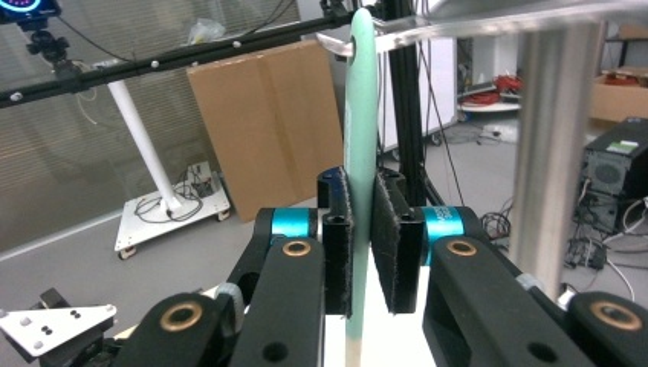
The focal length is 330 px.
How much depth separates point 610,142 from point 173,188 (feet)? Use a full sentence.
Subtracting the depth of point 610,142 from that of point 173,188 gives 3.1 feet.
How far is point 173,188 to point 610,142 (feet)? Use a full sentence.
As the crow flies, point 173,188 to point 610,142 is 7.9 feet.
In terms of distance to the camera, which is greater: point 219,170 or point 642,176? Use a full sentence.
Looking at point 219,170 and point 642,176, the one further back is point 219,170.
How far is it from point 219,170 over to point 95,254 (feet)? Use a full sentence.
As the crow flies, point 219,170 to point 95,254 is 3.0 feet.
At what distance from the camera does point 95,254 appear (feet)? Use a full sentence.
Relative to the camera, point 95,254 sits at a depth of 6.5 feet.
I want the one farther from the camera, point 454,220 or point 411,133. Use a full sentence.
Depth comparison of point 454,220 and point 411,133: the farther is point 411,133.
